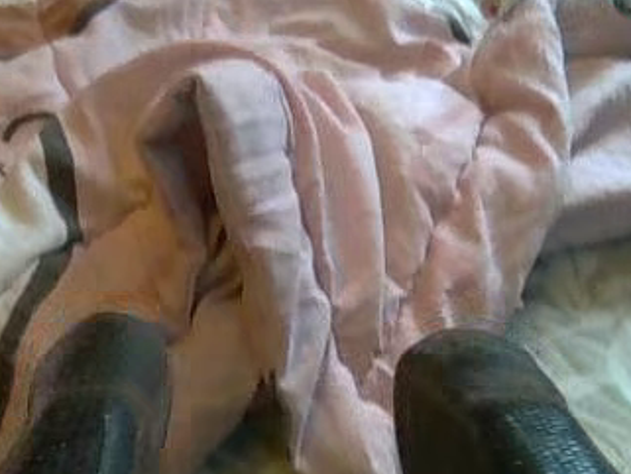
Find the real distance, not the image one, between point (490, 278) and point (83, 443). ~27.6 centimeters
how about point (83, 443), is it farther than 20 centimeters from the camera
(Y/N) N
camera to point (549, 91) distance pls Close to 37.6 centimeters.
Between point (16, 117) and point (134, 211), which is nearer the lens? Point (134, 211), by the look of it.
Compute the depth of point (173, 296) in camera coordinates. 26.3 centimeters, roughly.
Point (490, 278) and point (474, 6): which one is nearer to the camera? Going with point (490, 278).
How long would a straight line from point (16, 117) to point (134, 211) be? ~12.3 centimeters
